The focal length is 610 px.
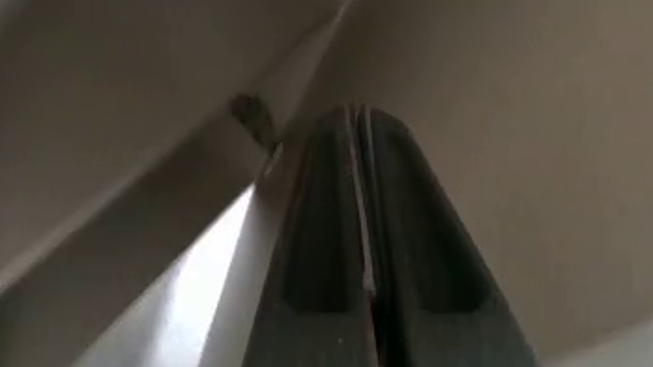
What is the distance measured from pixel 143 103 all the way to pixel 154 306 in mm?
415

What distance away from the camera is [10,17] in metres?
0.381

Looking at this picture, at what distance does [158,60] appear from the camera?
412 millimetres

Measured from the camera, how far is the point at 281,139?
64.2 centimetres

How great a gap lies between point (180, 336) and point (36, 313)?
210 millimetres

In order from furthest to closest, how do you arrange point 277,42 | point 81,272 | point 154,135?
point 81,272 → point 277,42 → point 154,135

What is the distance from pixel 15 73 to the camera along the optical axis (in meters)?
0.360

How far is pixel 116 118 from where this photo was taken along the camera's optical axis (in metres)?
0.374

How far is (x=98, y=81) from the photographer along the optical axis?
38.3 cm

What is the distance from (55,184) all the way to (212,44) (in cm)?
16.4

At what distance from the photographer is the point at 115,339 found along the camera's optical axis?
704 millimetres

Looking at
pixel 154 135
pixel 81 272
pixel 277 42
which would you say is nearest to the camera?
pixel 154 135

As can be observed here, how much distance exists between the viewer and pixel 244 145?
67.2 centimetres

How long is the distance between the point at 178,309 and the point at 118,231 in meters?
0.164

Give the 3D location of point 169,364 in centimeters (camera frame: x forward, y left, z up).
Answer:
(71.1, 18.3, -20.9)

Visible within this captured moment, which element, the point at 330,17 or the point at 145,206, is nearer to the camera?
the point at 330,17

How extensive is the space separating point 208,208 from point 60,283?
17.9cm

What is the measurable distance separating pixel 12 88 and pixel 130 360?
428 millimetres

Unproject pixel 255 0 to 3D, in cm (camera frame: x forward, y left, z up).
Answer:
(49.0, 5.8, 14.9)

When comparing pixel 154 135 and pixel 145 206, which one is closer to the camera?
pixel 154 135

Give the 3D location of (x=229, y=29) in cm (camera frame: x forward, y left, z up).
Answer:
(45.9, 7.5, 11.8)

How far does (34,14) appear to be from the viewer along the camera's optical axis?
1.281 ft
